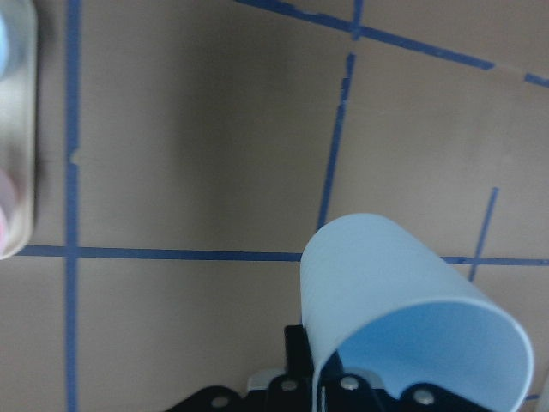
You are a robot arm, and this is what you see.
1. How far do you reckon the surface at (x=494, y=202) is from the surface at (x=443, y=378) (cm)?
The distance is about 36.1 centimetres.
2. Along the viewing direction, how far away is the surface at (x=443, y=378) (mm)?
I'd say 171 millimetres.
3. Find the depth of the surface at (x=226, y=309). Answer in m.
I'd say 0.431 metres.
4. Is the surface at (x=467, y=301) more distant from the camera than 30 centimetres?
no
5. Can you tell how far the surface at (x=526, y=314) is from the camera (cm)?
The depth is 54.3 centimetres.
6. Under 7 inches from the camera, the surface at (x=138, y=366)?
no
